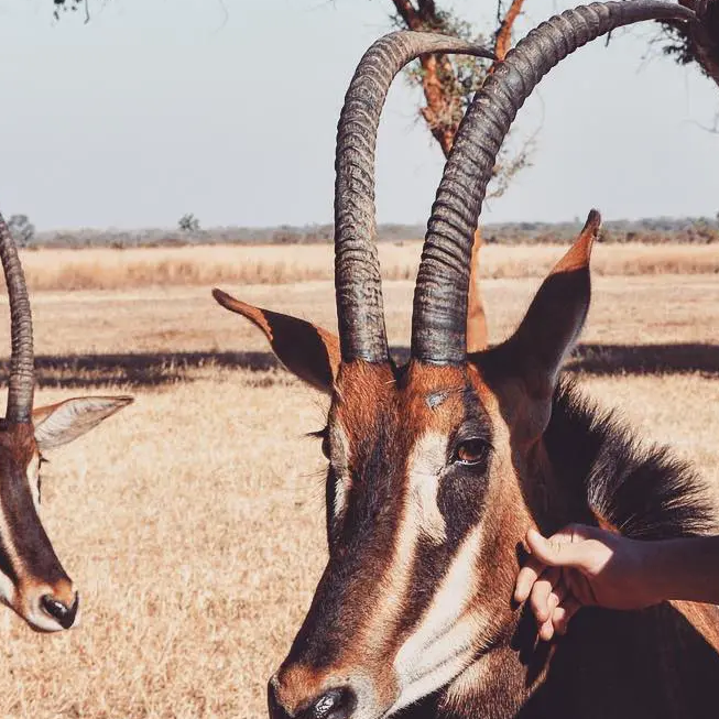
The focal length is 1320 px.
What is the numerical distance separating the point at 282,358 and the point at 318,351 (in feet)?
0.37

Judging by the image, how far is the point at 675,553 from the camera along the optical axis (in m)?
2.27

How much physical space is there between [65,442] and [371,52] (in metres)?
3.45

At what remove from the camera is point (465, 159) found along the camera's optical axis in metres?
2.56

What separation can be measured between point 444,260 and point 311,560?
6186 millimetres

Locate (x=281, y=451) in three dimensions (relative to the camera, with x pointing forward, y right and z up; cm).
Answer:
(1225, -72, -85)

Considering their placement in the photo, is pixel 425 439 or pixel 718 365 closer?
pixel 425 439

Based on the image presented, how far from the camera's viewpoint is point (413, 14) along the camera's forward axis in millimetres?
17216

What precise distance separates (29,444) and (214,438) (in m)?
7.72

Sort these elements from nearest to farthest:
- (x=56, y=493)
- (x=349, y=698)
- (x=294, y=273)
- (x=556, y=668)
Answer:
(x=349, y=698) → (x=556, y=668) → (x=56, y=493) → (x=294, y=273)

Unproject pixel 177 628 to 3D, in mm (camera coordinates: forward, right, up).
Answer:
(7217, -974, -1439)

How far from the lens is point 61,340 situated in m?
25.9

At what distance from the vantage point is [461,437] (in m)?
2.40

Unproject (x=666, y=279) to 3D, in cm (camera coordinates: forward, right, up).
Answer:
(4746, 1114, 291)

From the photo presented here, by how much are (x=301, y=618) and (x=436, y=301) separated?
501 centimetres

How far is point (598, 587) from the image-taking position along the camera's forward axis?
234 centimetres

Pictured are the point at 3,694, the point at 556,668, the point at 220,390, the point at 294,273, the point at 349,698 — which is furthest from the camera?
the point at 294,273

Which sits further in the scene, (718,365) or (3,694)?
(718,365)

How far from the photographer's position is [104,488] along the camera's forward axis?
35.6 ft

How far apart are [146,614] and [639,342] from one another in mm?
16457

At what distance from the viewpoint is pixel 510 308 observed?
104ft

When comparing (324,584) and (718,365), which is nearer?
(324,584)

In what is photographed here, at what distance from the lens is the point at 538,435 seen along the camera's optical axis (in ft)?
8.62
